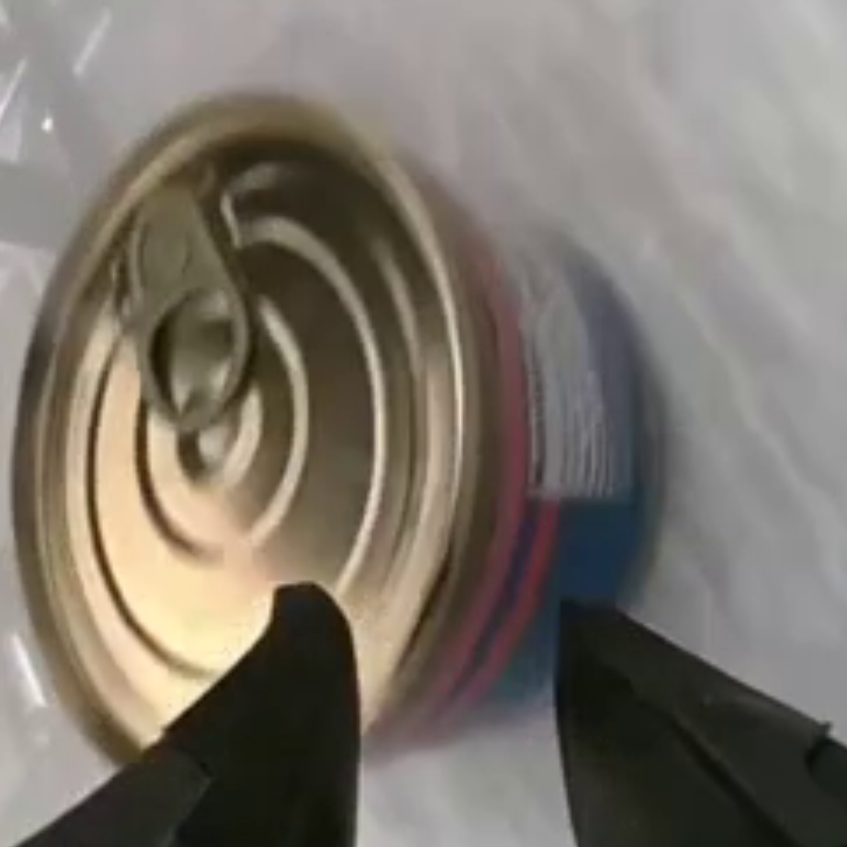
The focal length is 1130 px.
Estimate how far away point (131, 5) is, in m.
0.24
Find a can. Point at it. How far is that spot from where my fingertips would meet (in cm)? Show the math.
Where the fingertips would meet: at (462, 638), depth ≈ 10.9 cm
Can: at (330, 404), depth ≈ 13.2 cm
Forward = object depth - fingertip depth = 13.2 - 10.9 = 2.3 cm
Right of the fingertips ≈ -1.3 cm
Down from the fingertips ≈ -2.3 cm
Total distance = sqrt(forward^2 + right^2 + down^2) = sqrt(2.3^2 + (-1.3)^2 + (-2.3)^2) = 3.5 cm
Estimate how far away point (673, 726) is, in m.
0.08
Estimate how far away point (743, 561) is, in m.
0.14
